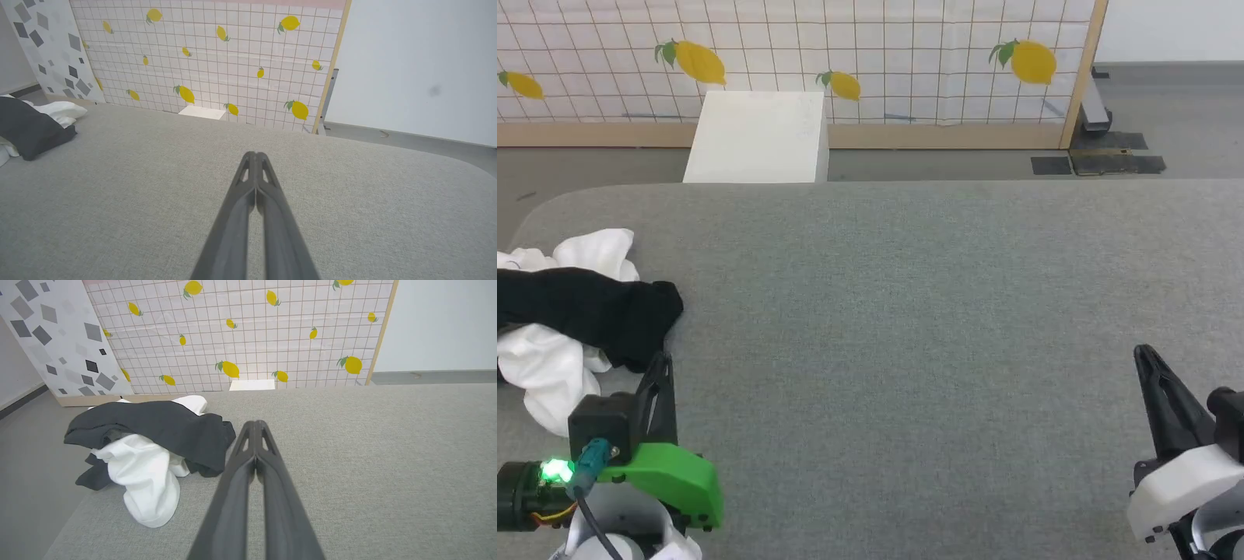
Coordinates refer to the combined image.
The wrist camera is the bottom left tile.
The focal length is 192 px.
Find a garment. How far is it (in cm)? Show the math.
Location: (151, 450)
Edges: (126, 436), (174, 512)
Size in pixels = sqrt((174 - 126)**2 + (512 - 436)**2) = 90 px
Real size ~ 11.0 cm
Distance = focal length * real size / size in pixels = 192 * 11.0 / 90 = 23.5 cm
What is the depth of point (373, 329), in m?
0.812
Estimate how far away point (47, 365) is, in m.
1.018
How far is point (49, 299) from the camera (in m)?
0.804
